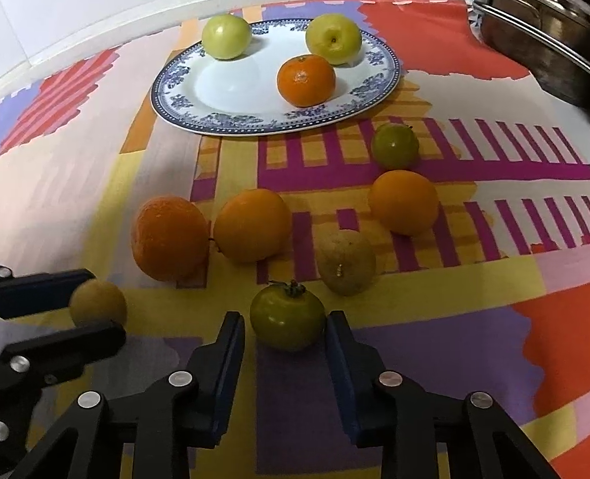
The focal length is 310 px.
Q1. i need the depth for the plate @ (229, 122)
Use cm. Round it.
A1. Roughly 20 centimetres from the viewpoint.

Q2. Say the depth of the point at (287, 459). Use cm. Round it.
A2. About 10 centimetres from the camera.

Q3. Length of the straight line joining the plate @ (229, 122) and the point at (373, 327) (cm)? Round it.
A3. Around 16 centimetres.

Q4. Work out how far the point at (406, 254) is from the camera's viewpoint. Use cm. Round it.
A4. The depth is 15 centimetres.

Q5. Tell me the distance between the point at (217, 159) and the point at (287, 459). Use cm. Round it.
A5. About 18 centimetres.

Q6. I'd like the distance from the camera to the point at (272, 170). Use cm. Round it.
A6. 18 centimetres, roughly.

Q7. Next: the point at (363, 427) or the point at (413, 243), which is closer to the camera?
A7. It's the point at (363, 427).

Q8. For this image, determine the depth of the point at (373, 327). Use cm. Round it.
A8. Estimated at 13 centimetres.

